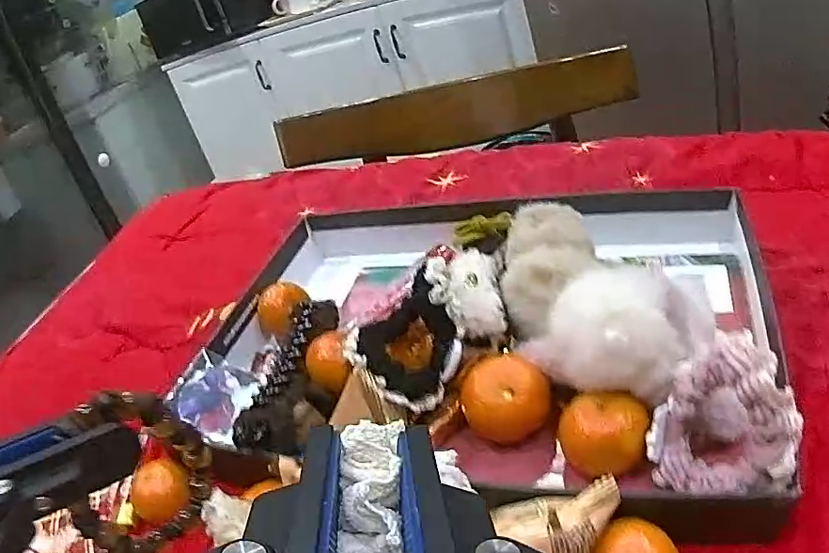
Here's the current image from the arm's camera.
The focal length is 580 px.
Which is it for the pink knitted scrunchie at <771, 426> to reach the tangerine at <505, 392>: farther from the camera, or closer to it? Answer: farther
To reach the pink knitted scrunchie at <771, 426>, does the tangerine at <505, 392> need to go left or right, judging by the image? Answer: right
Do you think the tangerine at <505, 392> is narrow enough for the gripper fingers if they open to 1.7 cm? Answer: no
